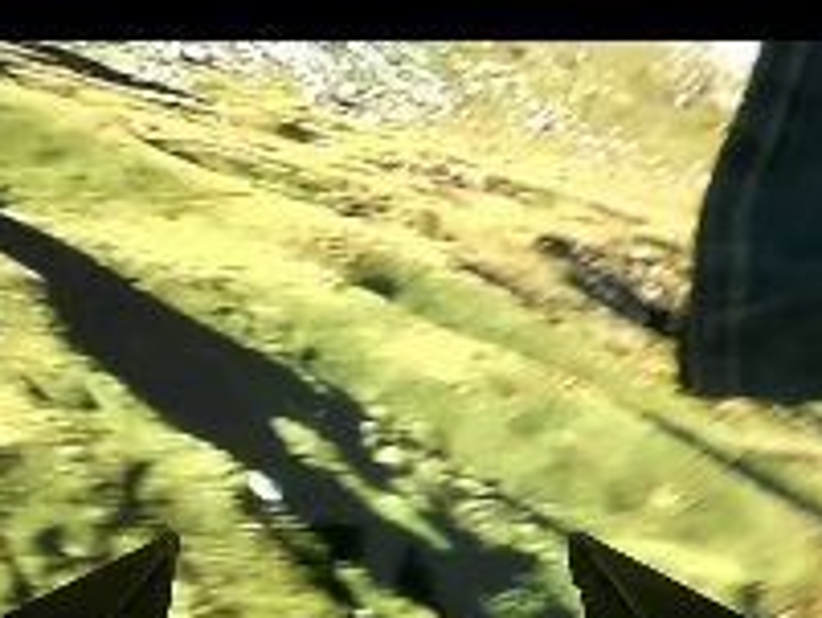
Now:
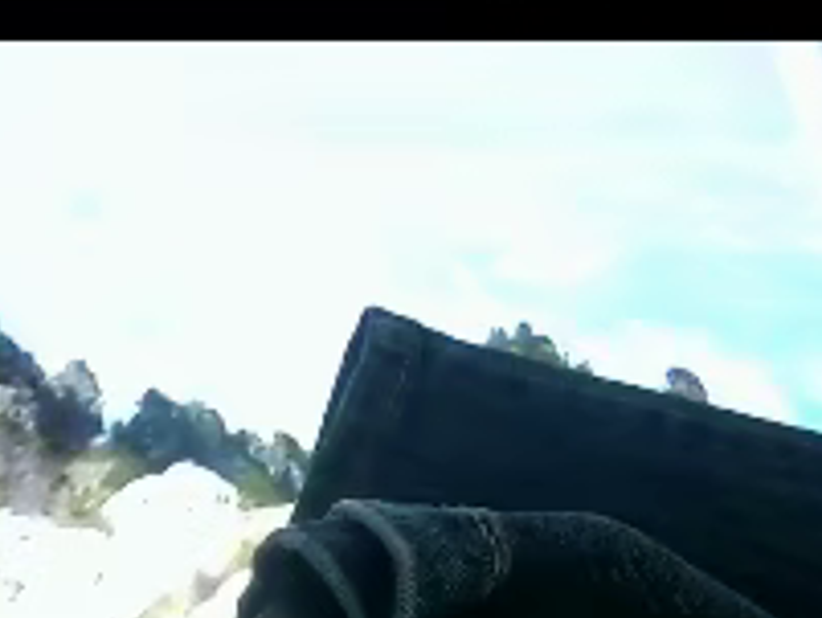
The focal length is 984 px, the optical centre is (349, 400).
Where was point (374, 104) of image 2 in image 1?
out of view
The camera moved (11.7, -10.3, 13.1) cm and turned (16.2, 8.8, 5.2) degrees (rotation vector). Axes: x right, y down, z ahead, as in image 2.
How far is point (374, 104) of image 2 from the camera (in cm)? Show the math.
Same point in image 1: out of view, so can't triangulate
Depth ≈ 37.8 cm
